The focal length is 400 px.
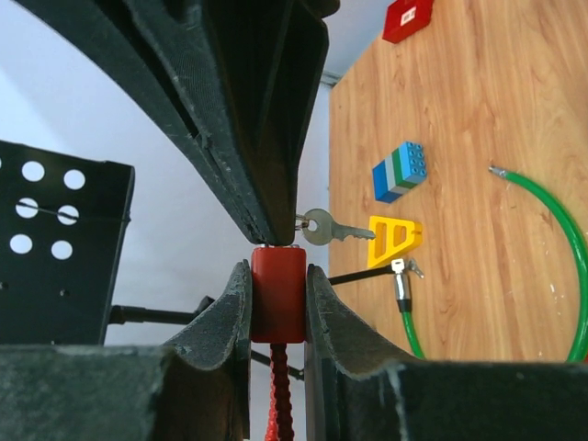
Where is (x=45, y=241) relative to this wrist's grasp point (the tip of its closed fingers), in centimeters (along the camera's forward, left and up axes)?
(30.6, 28.6, -0.5)

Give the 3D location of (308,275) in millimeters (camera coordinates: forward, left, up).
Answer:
(131, -5, -18)

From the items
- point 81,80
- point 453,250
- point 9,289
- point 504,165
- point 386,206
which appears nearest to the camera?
point 9,289

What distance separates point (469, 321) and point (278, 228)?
1.502 feet

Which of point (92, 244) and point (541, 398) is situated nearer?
point (541, 398)

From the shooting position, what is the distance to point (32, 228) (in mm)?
449

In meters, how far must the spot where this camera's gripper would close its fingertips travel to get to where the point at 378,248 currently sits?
0.567

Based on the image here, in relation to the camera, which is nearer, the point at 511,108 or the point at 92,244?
the point at 92,244

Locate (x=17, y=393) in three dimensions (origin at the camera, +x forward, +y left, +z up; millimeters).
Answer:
(32, 23, -14)

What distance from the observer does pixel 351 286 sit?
2.557ft

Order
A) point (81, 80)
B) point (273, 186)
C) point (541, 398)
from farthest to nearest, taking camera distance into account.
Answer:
point (81, 80) → point (273, 186) → point (541, 398)

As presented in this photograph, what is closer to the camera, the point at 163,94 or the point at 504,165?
the point at 163,94

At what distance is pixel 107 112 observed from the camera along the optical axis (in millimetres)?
807

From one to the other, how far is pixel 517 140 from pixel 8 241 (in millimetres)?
612

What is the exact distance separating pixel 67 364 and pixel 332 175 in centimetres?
92.2

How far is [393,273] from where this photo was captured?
63.7 centimetres

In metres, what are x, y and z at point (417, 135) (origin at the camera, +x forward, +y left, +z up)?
(0.669, -0.206, 0.142)

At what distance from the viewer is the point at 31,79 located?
0.766 meters

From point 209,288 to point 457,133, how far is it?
529mm

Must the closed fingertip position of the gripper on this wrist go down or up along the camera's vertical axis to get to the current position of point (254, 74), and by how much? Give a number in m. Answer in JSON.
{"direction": "up", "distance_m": 0.063}

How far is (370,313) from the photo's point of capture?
0.707m

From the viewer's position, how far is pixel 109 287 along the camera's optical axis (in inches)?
18.87

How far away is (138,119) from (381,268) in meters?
0.581

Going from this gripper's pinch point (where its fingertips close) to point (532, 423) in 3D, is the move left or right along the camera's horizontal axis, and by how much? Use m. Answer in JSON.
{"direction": "right", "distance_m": 0.023}

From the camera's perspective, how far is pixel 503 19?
0.537m

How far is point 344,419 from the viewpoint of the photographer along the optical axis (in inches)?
2.14

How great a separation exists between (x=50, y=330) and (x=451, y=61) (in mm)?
676
